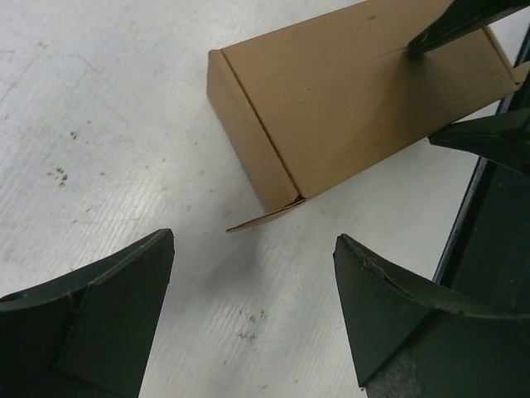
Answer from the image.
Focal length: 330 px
Q1. How far in the gripper's pointing direction does the box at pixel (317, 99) lie beyond the fingertips? (Unit: mm) No need to be exact.
A1. about 73 millimetres

Q2. can u tell if the box is left or right of gripper
A2. right

